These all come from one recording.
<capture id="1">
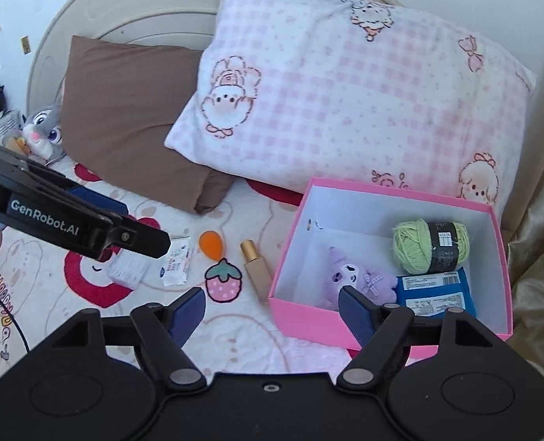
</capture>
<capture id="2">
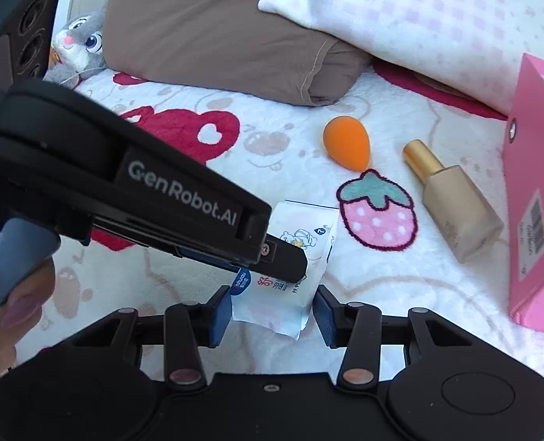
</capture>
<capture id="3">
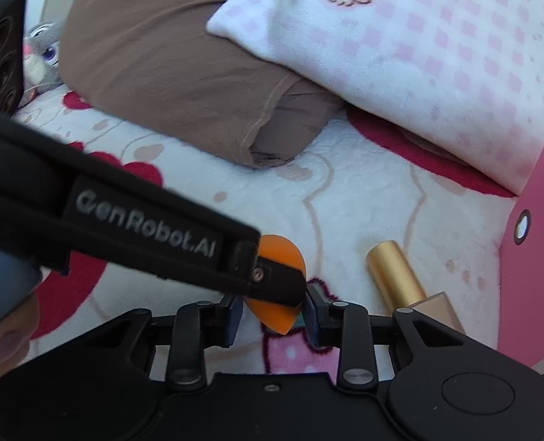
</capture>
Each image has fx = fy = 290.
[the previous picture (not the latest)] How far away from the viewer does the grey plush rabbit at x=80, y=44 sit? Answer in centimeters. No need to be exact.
The camera is 52 cm from the grey plush rabbit at x=80, y=44.
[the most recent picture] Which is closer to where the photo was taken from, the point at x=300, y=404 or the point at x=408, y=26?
The point at x=300, y=404, it seems.
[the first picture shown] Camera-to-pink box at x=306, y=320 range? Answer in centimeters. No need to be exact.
About 31 cm from the camera.
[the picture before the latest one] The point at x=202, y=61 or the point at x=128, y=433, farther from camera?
The point at x=202, y=61 sits farther back.
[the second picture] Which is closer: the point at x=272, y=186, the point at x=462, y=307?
The point at x=462, y=307 is nearer the lens.
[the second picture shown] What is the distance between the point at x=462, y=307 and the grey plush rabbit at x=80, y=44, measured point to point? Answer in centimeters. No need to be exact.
Straight line: 86 cm.
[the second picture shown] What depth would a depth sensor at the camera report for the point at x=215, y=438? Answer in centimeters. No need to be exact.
Depth: 4 cm.
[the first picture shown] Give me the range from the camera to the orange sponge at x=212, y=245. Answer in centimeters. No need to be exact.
47 cm, roughly.
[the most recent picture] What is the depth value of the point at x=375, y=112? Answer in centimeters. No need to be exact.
That's 23 cm.
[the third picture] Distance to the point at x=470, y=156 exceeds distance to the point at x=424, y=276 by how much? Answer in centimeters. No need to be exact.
By about 4 cm.
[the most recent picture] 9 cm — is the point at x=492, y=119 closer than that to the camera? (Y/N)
N
